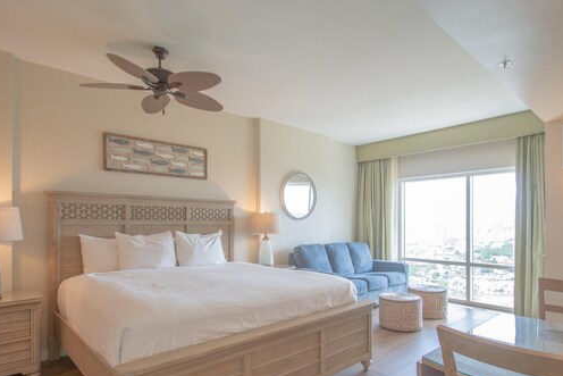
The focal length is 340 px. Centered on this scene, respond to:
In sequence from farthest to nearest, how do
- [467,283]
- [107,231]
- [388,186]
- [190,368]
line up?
[388,186] → [467,283] → [107,231] → [190,368]

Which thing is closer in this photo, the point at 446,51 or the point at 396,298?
the point at 446,51

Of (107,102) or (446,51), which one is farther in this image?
(107,102)

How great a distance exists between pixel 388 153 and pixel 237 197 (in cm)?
285

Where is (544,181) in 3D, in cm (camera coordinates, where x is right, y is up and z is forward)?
(339, 9, 428)

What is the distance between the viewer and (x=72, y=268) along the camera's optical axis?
3.36 metres

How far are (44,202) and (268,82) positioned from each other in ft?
8.10

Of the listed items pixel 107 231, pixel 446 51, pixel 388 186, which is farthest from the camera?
pixel 388 186

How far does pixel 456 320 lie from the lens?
4.23 m

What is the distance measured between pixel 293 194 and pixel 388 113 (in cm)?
183

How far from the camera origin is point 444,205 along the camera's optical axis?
546cm

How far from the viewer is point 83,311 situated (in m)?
2.45

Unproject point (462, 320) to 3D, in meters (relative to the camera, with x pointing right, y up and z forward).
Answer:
(2.32, -1.70, 4.19)

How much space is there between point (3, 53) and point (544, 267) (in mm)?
6094

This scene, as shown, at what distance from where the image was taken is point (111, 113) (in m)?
3.80

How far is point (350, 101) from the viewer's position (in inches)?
165

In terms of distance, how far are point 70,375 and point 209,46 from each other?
2981 millimetres

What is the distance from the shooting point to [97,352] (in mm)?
2136

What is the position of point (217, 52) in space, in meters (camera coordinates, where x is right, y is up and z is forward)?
(-0.54, 1.15, 3.03)

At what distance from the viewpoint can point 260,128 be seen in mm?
4971

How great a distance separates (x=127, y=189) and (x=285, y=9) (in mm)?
2576

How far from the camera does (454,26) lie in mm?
1959
